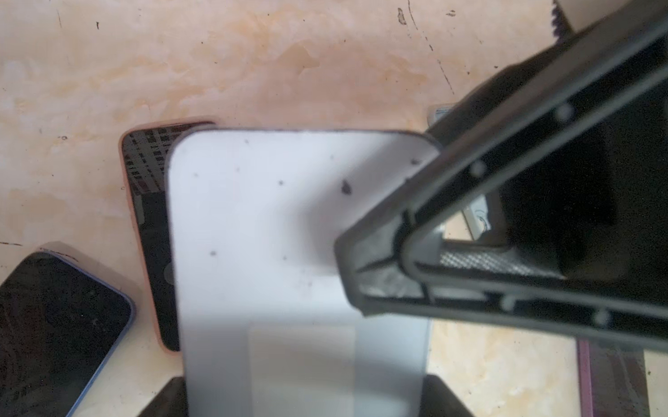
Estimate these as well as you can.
<question>At what distance from the camera does the spot at pixel (116, 325) appear?
1. 29.4 cm
2. 16.7 cm</question>
<answer>2. 16.7 cm</answer>
<question>What's the distance to the spot at pixel (364, 158) from the camera position?
1. 4.1 cm
2. 2.2 cm
3. 7.4 cm
4. 1.2 cm</question>
<answer>3. 7.4 cm</answer>
<question>Compute the depth of the spot at pixel (348, 3) in camera coordinates.
1. 7.5 cm
2. 33.4 cm
3. 15.9 cm</question>
<answer>2. 33.4 cm</answer>
<question>what is distance of the spot at pixel (102, 300) to the camera
1. 7.9 cm
2. 35.8 cm
3. 16.8 cm</question>
<answer>3. 16.8 cm</answer>
<question>camera to the spot at pixel (655, 413) distance pls
1. 31.2 cm
2. 17.9 cm</question>
<answer>1. 31.2 cm</answer>
